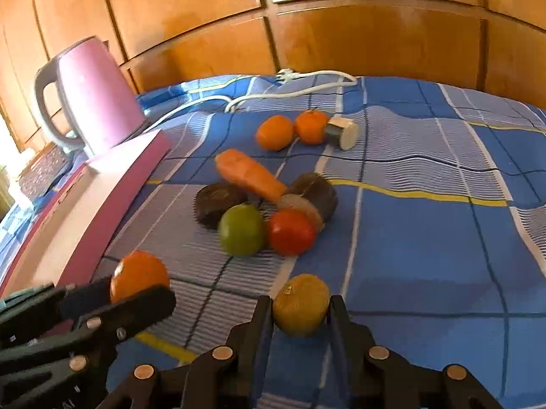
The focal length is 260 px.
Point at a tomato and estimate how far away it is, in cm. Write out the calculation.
Pixel: (292, 232)
Edges: (268, 231), (316, 231)
Size in the image = 316 − 268 = 48 px
True size ≈ 2.9 cm
Depth = focal length × true size ÷ size in the image = 260 × 2.9 ÷ 48 = 15.7 cm
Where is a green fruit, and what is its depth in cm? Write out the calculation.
Pixel: (242, 230)
Edges: (237, 205), (246, 254)
Size in the image = √((246 − 237)² + (254 − 205)²) = 50 px
True size ≈ 3.2 cm
Depth = focal length × true size ÷ size in the image = 260 × 3.2 ÷ 50 = 16.6 cm
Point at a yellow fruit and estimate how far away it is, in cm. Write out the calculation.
Pixel: (301, 303)
Edges: (284, 331), (319, 278)
Size in the image = √((319 − 284)² + (331 − 278)²) = 64 px
True size ≈ 2.7 cm
Depth = focal length × true size ÷ size in the image = 260 × 2.7 ÷ 64 = 11.0 cm
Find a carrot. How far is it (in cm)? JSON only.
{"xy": [242, 171], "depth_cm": 20.5}
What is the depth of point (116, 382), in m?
0.11
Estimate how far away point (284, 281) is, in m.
0.15
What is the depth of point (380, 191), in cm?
19.6
